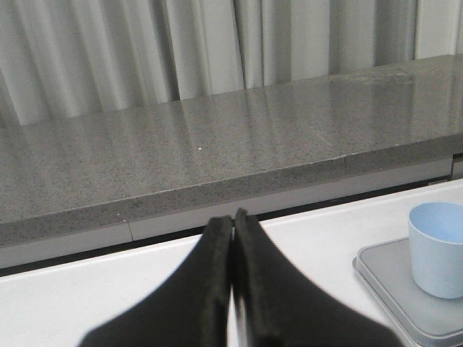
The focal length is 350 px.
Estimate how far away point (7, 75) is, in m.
1.02
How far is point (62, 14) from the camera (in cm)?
101.1
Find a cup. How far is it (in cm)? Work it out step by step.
Location: (435, 222)
Opposite edges: (435, 202), (435, 296)
Size in pixels = 296 - 202 = 94 px
Actual size ~ 10.0 cm
Distance = focal length * actual size / size in pixels = 350 * 10.0 / 94 = 37.2 cm
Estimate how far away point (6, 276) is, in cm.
56.9
